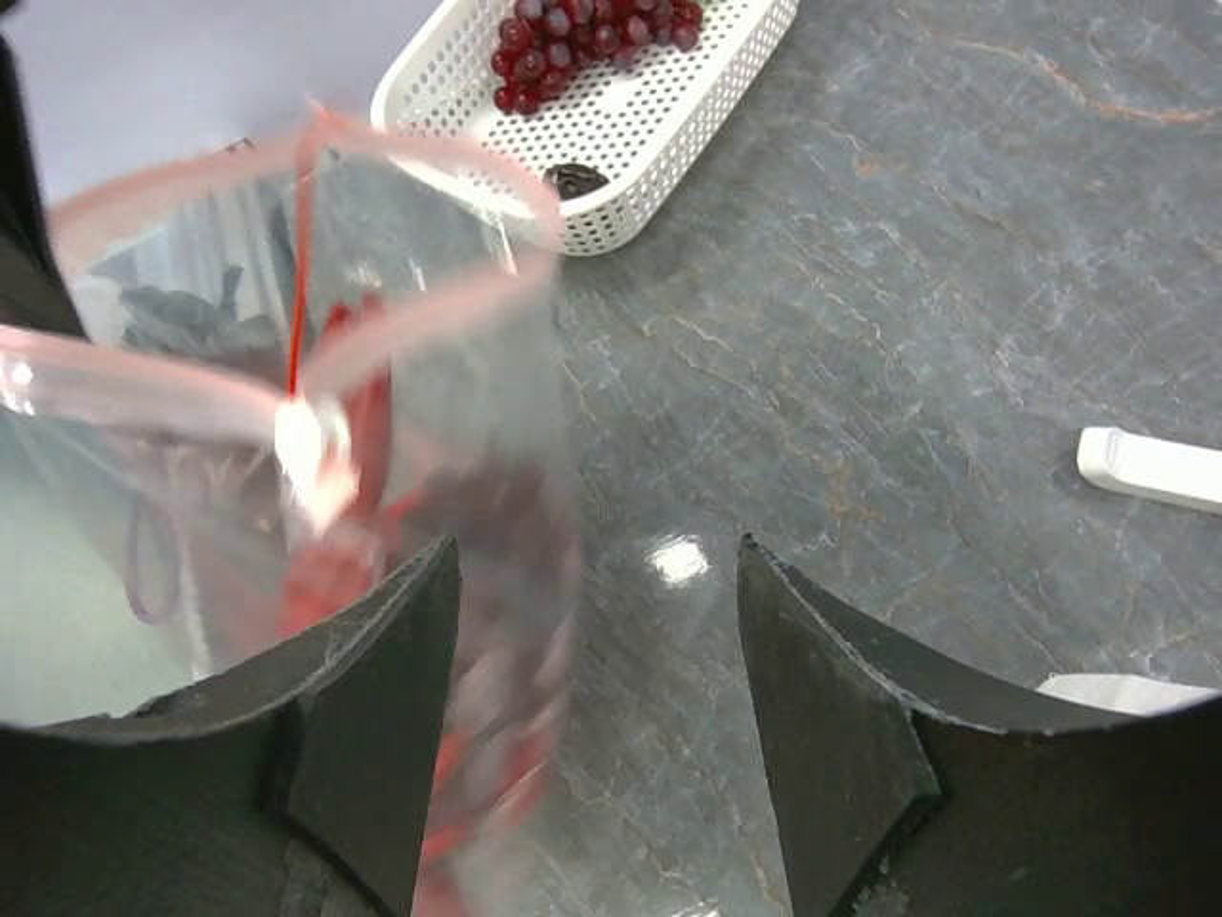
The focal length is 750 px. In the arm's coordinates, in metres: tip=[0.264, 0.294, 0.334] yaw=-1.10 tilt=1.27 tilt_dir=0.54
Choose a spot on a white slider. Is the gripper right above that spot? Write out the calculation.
White slider: at (1138, 467)
Going straight down, the gripper lands at: (717, 702)
Gap right in the picture ≈ 0.241 m
Gap up in the picture ≈ 0.113 m
Picture right, in the arm's axes = (cos(yaw), sin(yaw)) = (cos(-1.10), sin(-1.10)) = (0.454, -0.891)
Picture up, in the arm's axes = (-sin(yaw), cos(yaw)) = (0.891, 0.454)
Move = gap right × picture right + gap up × picture up = 0.241 × (0.454, -0.891) + 0.113 × (0.891, 0.454) = (0.210, -0.163) m
Target = tip + move = (0.264, 0.294) + (0.210, -0.163) = (0.474, 0.131) m
Distance to move = √(0.210² + (-0.163)²) = 0.266 m
Lined up (within 0.02 m)? 0.266 ≥ 0.02, so no
